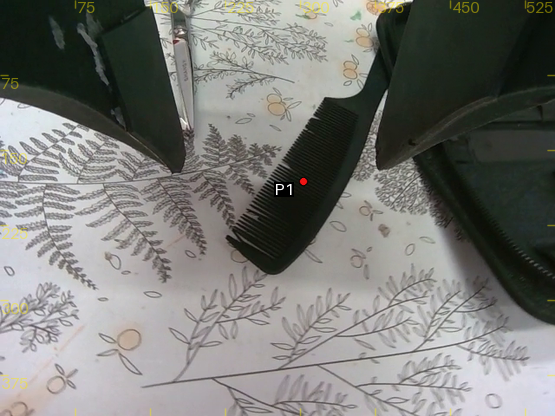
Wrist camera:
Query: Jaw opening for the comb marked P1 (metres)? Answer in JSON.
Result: {"answer_m": 0.037}
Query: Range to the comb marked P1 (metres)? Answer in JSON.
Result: {"answer_m": 0.177}
